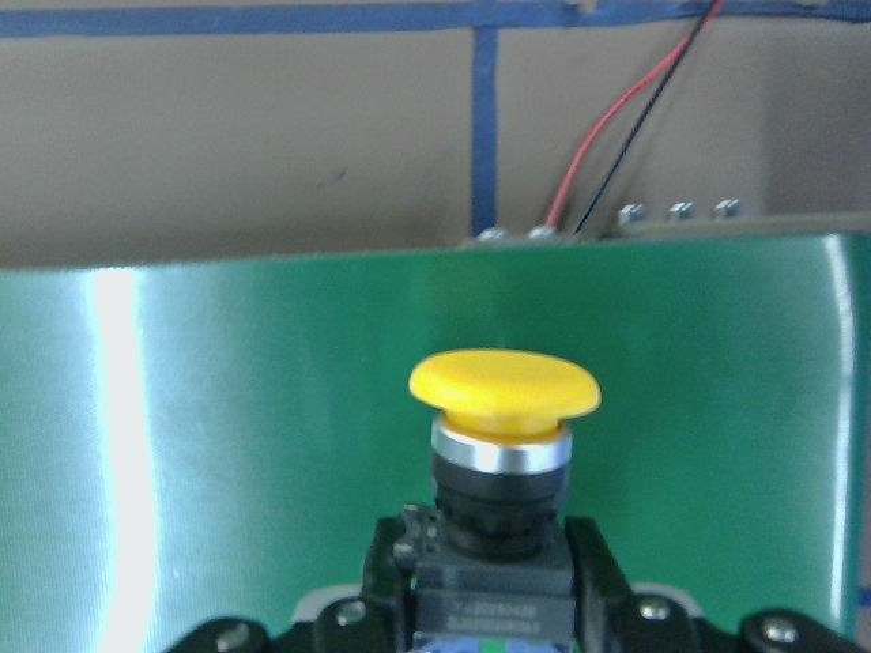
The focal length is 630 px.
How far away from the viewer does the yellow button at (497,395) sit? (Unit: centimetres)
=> 13.3 centimetres.
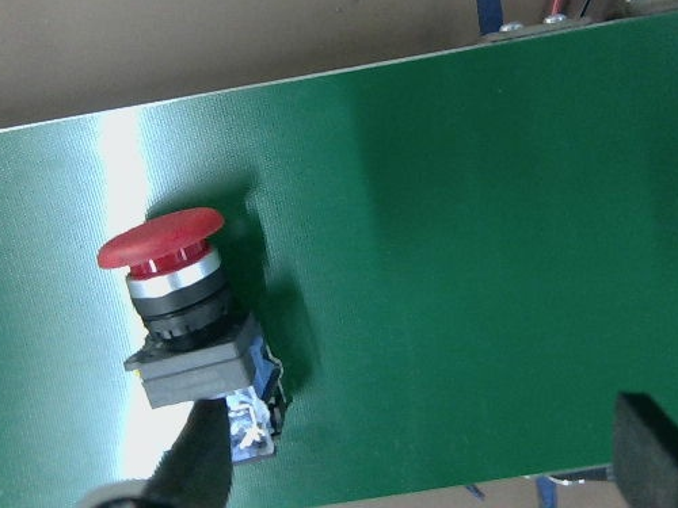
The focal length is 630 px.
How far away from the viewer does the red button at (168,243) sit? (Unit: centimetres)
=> 18.7 centimetres.
